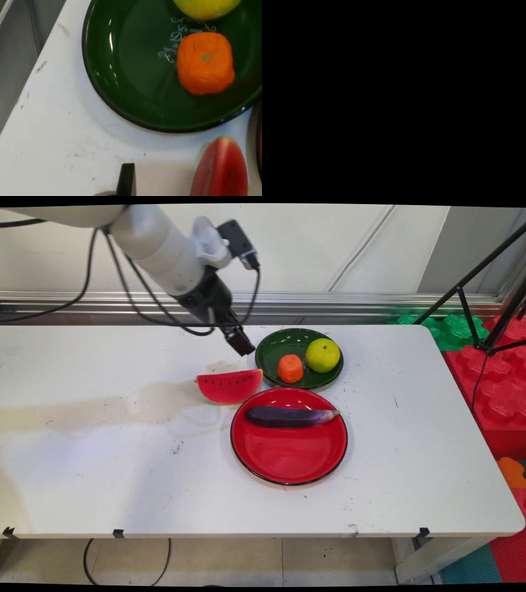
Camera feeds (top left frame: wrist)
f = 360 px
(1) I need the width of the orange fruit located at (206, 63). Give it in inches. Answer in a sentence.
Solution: A grasp on the orange fruit located at (206, 63) requires a jaw opening of about 2.2in.
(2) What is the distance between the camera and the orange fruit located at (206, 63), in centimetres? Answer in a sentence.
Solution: The camera is separated from the orange fruit located at (206, 63) by 34.9cm.
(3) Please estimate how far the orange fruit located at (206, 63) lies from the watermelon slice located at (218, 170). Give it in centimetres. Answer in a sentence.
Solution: The real-world distance between the orange fruit located at (206, 63) and the watermelon slice located at (218, 170) is approximately 11.2cm.
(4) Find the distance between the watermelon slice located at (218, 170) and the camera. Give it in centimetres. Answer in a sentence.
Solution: Relative to the camera, the watermelon slice located at (218, 170) sits at a depth of 28.9cm.
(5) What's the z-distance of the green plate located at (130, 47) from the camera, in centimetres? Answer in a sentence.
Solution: Along the camera's viewing axis, the green plate located at (130, 47) is 42.3cm out.
